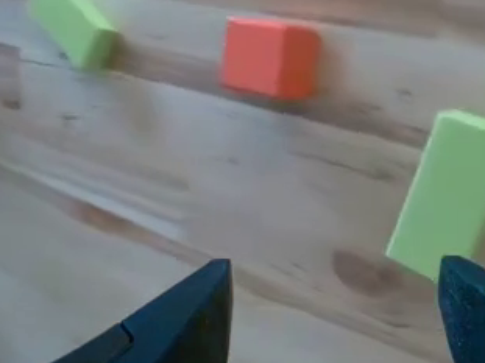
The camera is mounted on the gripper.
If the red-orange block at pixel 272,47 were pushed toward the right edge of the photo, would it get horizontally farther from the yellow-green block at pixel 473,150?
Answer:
no
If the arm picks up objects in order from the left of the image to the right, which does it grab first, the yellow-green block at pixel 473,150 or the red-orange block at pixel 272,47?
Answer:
the red-orange block
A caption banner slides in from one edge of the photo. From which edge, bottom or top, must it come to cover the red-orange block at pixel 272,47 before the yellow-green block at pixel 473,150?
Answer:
top
